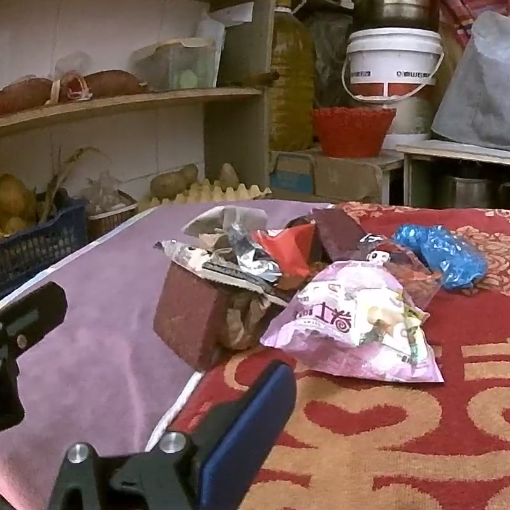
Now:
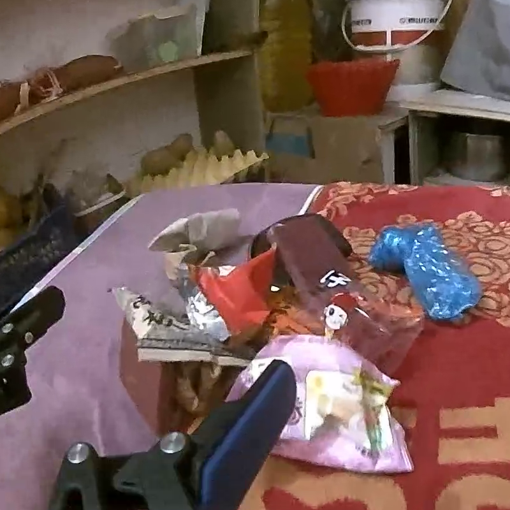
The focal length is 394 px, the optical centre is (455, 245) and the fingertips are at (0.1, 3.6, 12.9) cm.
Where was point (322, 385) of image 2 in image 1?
[372, 300]
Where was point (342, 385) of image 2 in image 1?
[389, 298]
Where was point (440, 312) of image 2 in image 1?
[454, 280]
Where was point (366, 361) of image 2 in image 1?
[404, 290]
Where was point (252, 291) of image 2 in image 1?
[297, 250]
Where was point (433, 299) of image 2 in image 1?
[448, 270]
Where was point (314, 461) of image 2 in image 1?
[356, 374]
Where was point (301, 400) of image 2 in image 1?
[351, 313]
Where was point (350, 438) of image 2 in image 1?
[392, 348]
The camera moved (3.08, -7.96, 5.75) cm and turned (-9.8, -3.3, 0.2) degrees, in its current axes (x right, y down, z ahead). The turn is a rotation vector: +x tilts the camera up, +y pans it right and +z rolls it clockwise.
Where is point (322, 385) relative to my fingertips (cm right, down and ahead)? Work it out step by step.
Same point in image 1: (372, 300)
Lens distortion: too large to triangulate
Depth by eye ≈ 18.6 cm
Right of the camera ≈ -6.9 cm
Down from the camera ≈ 7.3 cm
From the fingertips = (right, down, depth) - fingertips = (-6.9, 7.3, 18.6) - (0.1, 3.6, 12.9) = (-7.0, 3.7, 5.7) cm
Between the fingers? no
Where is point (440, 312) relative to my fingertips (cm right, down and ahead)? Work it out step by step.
Same point in image 1: (454, 280)
Lens distortion: small
Without the rotation = (454, 280) rotated by (9.8, 3.3, -0.2) degrees = (477, 212)
Parallax in y = 212 - 312 = -100 px
Pixels from centre = 212 - 245 = -33 px
Depth = (focal length × move down - pixels from centre × move ahead) / parallax = (394 × (-7.96) - (-33) × 5.75) / (-100) = (-3136.24 - (-189.75)) / (-100) = -2946.49 / (-100) = 29.5 cm
Right of the camera = (x - centre x) × depth / focal length = (440 - 455) × 29.5 / 394 = -1.1 cm
Down from the camera = (y - centre y) × depth / focal length = (312 - 245) × 29.5 / 394 = 5.0 cm
From the fingertips = (right, down, depth) - fingertips = (-1.1, 5.0, 29.5) - (0.1, 3.6, 12.9) = (-1.2, 1.4, 16.6) cm
Between the fingers? no
